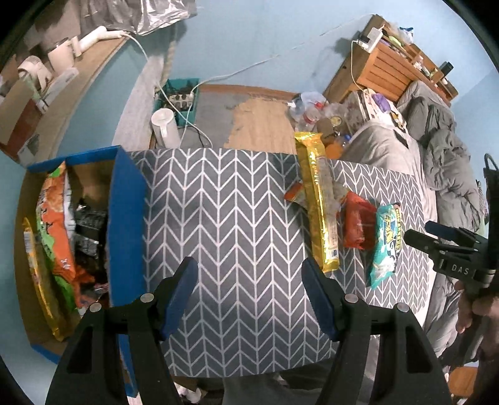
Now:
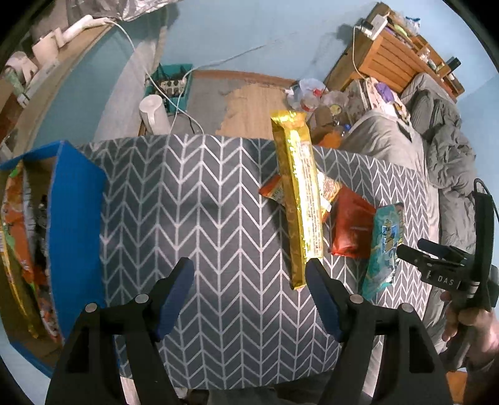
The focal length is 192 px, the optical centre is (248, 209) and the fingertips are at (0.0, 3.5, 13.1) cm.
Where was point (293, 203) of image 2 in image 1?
[315, 205]
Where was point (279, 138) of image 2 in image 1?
[301, 153]
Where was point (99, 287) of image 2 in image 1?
[143, 283]
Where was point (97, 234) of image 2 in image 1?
[141, 235]
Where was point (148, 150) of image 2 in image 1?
[187, 161]
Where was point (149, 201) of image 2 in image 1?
[191, 205]
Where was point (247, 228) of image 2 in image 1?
[276, 226]
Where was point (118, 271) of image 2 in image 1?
[161, 267]
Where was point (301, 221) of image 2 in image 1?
[321, 220]
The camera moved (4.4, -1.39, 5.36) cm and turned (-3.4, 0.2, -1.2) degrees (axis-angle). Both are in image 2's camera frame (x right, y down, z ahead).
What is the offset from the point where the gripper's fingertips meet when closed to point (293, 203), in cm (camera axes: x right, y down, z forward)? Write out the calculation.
Match in image 1: (315, 205)
Lens distortion: too large to triangulate
Depth ≈ 20.8 cm
Right of the camera = (x − centre x) × depth ÷ focal length = (293 − 248) × 20.8 ÷ 192 = 4.9 cm
Down from the camera = (y − centre y) × depth ÷ focal length = (203 − 209) × 20.8 ÷ 192 = -0.7 cm
Offset = (right, down, depth) − fingertips = (4.9, -0.7, 20.8) − (0.0, 3.5, 13.1) = (4.9, -4.2, 7.7) cm
Would closing now pinch that exact spot? no
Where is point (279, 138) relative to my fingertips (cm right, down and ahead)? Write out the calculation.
Match in image 1: (301, 153)
Lens distortion: too large to triangulate
Depth ≈ 20.0 cm
Right of the camera ≈ 3.5 cm
Down from the camera ≈ -7.9 cm
Offset = (right, down, depth) − fingertips = (3.5, -7.9, 20.0) − (0.0, 3.5, 13.1) = (3.5, -11.4, 6.9) cm
Would closing now pinch that exact spot? no
